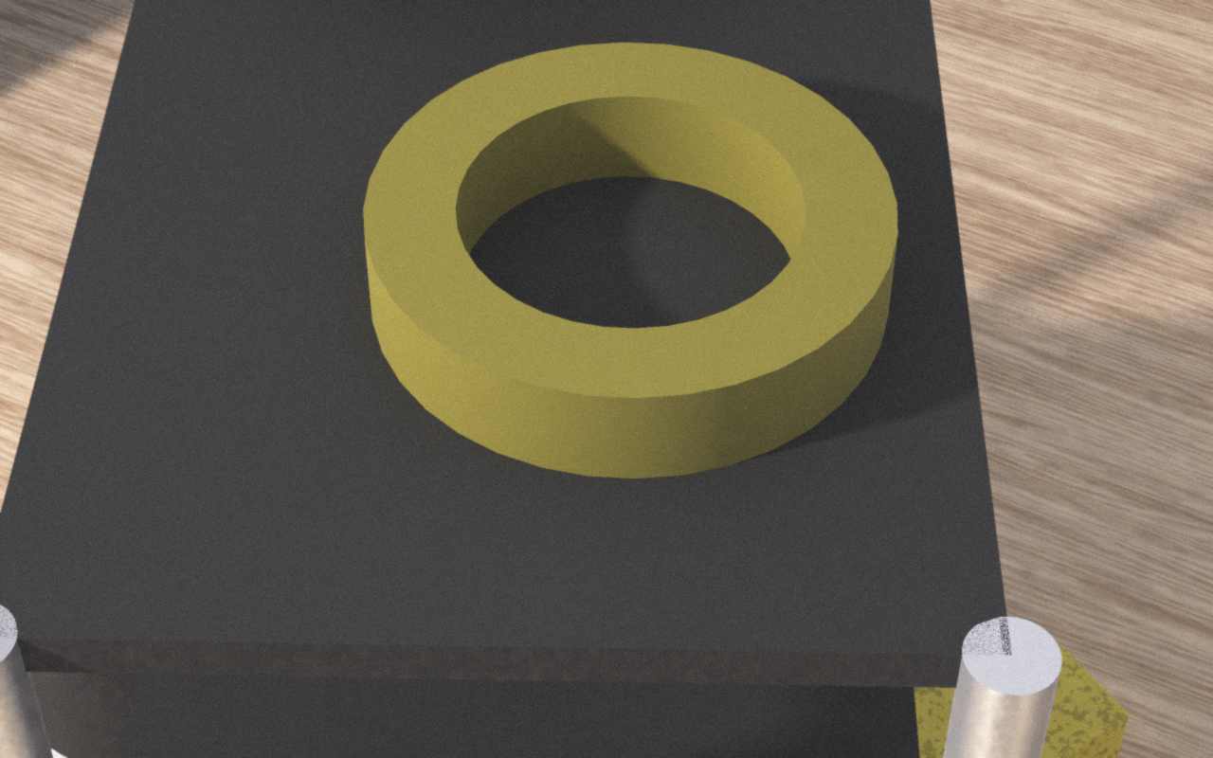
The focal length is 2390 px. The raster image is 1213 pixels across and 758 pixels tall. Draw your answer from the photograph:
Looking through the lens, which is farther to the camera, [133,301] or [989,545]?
[133,301]

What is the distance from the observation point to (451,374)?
494 millimetres

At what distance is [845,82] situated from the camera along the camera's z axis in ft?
1.932

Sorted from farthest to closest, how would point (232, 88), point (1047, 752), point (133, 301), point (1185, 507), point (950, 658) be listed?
point (1185, 507)
point (1047, 752)
point (232, 88)
point (133, 301)
point (950, 658)

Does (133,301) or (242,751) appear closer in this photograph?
(133,301)

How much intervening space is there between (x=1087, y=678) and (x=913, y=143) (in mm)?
570

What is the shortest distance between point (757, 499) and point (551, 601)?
0.050m

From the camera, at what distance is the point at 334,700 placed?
0.621 meters

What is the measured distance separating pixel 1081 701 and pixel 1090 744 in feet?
0.067

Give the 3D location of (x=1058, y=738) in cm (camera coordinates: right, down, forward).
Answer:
(20.1, 16.0, 106.5)

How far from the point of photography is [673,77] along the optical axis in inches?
21.72

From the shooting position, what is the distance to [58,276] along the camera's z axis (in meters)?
1.333

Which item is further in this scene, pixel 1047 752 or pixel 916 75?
pixel 1047 752

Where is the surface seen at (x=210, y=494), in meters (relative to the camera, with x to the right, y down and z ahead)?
(-0.082, 0.024, 0.493)

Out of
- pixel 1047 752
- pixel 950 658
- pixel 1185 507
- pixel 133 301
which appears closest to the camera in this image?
pixel 950 658

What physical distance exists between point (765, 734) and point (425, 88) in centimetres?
18.5

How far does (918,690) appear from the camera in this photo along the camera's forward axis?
1085 mm

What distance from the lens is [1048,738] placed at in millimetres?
1065

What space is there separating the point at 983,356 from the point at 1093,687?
0.256 metres

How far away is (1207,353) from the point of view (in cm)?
129.2

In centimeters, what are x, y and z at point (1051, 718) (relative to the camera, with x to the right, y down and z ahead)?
(19.9, 15.2, 107.3)

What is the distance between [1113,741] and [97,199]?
26.08 inches

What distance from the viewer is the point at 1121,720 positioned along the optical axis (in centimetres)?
107.4
